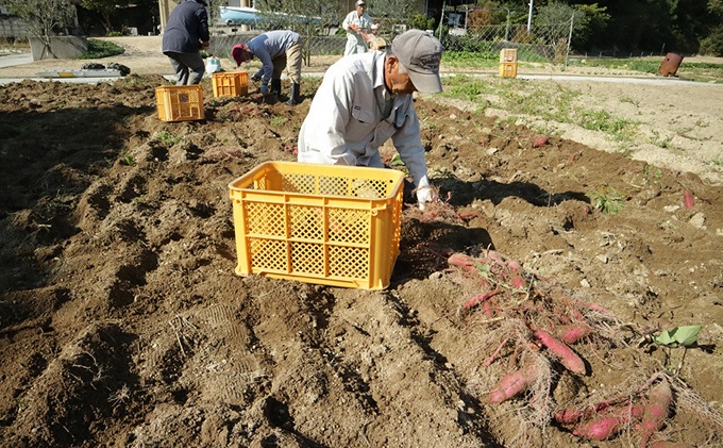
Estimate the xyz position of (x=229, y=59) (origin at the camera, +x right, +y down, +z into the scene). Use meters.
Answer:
(-4.82, -6.00, 19.47)

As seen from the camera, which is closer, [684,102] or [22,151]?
[22,151]

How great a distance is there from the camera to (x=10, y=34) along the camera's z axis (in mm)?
27516

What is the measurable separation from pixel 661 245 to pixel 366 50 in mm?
9607

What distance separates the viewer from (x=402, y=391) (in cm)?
246

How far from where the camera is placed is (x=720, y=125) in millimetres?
7973

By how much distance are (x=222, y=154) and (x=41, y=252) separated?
103 inches

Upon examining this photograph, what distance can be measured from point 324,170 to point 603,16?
3424 cm

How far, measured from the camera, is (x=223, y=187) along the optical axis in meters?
5.08

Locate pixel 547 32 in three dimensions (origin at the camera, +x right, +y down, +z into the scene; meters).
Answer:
(7.96, -8.21, 22.94)

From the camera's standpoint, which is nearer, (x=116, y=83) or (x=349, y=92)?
(x=349, y=92)

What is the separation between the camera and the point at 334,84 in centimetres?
353

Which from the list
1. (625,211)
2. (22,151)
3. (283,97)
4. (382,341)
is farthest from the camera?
(283,97)

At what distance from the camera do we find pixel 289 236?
308 centimetres

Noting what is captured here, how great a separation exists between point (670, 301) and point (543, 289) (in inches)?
41.8

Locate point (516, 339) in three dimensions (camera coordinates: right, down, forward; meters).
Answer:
(0.78, 0.59, 2.71)

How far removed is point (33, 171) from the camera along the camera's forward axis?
5.39 m

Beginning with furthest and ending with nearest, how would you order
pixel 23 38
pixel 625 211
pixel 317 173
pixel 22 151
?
pixel 23 38, pixel 22 151, pixel 625 211, pixel 317 173

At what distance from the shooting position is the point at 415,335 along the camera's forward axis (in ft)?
9.46

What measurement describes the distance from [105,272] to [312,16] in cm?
1670

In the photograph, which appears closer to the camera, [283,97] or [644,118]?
[644,118]

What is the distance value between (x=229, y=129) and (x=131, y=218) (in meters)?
3.55

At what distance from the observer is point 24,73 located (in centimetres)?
1412
